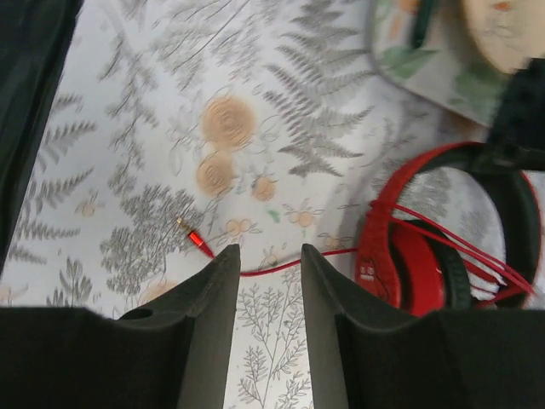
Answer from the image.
camera range to the surface at column 140, row 138:
0.235 m
the earcup at column 417, row 273 camera depth:
0.246 m
the surface at column 369, row 133 minus the surface at column 515, row 118 depth:
0.079 m
the surface at column 414, row 256 distance to camera:
0.249 m
measured depth of the surface at column 14, row 184:
0.212 m
camera range to the surface at column 427, row 107:
0.312 m
the surface at column 355, row 256 camera range:
0.296 m
